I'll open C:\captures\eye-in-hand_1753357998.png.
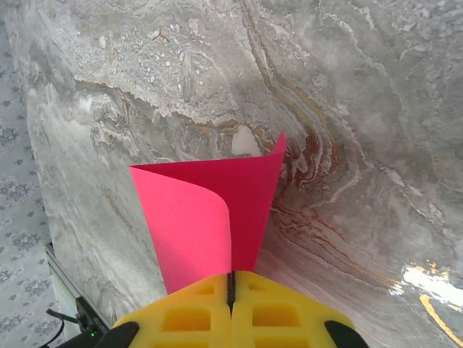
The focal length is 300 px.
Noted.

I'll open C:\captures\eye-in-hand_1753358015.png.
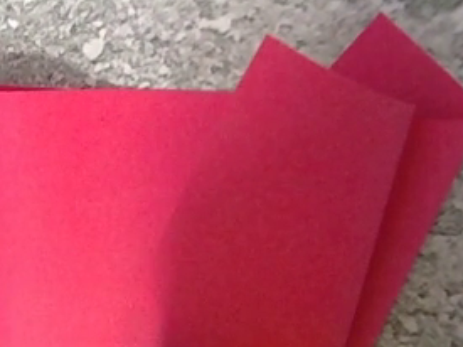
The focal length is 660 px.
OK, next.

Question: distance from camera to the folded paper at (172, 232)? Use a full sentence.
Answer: The camera sees the folded paper at (172, 232) at a depth of 8.7 centimetres.

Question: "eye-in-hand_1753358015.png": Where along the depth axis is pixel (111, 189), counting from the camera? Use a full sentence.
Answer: The distance between the lens and pixel (111, 189) is 9.0 centimetres.

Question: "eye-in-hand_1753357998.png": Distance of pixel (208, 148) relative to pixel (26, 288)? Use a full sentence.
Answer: The direct distance between pixel (26, 288) and pixel (208, 148) works out to 69.7 centimetres.

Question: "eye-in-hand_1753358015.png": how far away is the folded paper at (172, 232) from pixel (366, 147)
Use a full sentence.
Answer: The direct distance between pixel (366, 147) and the folded paper at (172, 232) works out to 2.9 centimetres.

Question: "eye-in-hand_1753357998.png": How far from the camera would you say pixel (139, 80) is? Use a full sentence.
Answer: The estimated depth of pixel (139, 80) from the camera is 22.8 centimetres.

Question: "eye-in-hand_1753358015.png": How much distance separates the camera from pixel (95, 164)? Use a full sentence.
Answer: Pixel (95, 164) lies at roughly 9.0 centimetres from the camera.

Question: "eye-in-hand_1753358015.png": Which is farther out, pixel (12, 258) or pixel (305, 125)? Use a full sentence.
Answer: Between pixel (12, 258) and pixel (305, 125), the one lying at greater depth is pixel (12, 258).

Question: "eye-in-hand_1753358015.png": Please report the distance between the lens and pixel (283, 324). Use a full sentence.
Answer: Relative to the camera, pixel (283, 324) sits at a depth of 8.2 centimetres.

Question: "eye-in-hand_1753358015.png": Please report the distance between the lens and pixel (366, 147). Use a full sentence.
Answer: In camera coordinates, pixel (366, 147) has a depth of 7.2 centimetres.

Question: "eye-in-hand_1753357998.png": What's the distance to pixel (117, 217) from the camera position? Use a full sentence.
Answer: Along the camera's viewing axis, pixel (117, 217) is 32.0 centimetres out.

